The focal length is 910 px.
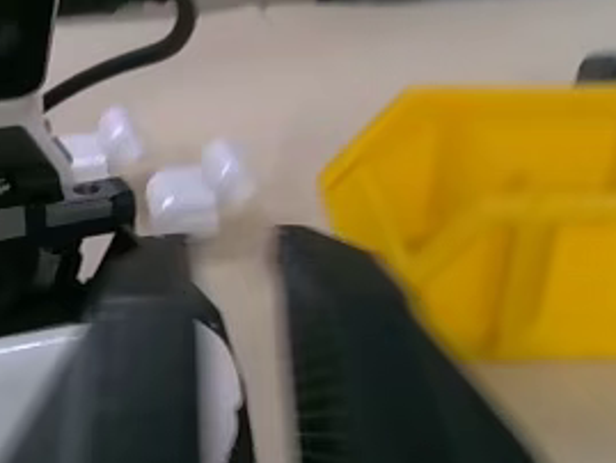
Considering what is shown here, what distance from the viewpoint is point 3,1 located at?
17.6 cm

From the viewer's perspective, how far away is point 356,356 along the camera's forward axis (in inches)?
2.85

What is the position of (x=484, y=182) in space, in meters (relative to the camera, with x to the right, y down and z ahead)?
(0.084, -0.024, 0.450)

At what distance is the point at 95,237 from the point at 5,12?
0.195ft

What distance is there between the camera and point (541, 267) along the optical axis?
1.142 ft

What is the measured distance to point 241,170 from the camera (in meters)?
0.441

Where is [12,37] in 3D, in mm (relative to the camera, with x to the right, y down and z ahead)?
(-63, -41, 184)

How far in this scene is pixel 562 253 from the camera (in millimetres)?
346

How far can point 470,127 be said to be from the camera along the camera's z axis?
438 mm

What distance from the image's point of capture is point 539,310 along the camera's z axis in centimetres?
36.1

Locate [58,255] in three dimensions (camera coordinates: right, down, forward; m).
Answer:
(-0.055, 0.005, 0.195)

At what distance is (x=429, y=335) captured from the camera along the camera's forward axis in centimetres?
7.9

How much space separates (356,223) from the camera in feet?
1.322
